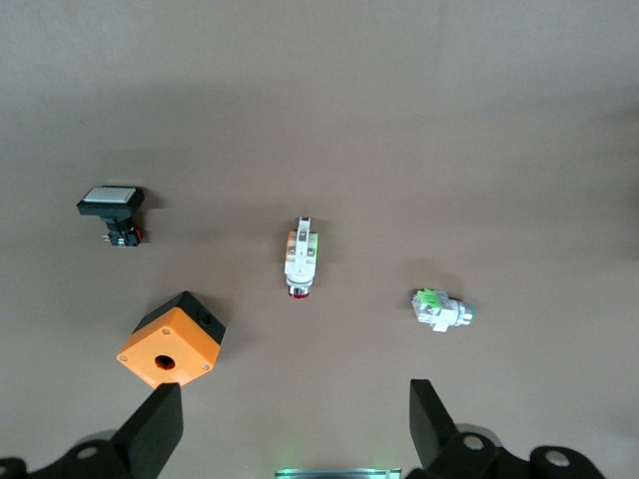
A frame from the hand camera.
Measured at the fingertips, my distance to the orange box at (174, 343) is 275 mm.
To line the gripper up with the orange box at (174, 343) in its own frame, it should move 143 mm left and 61 mm down.
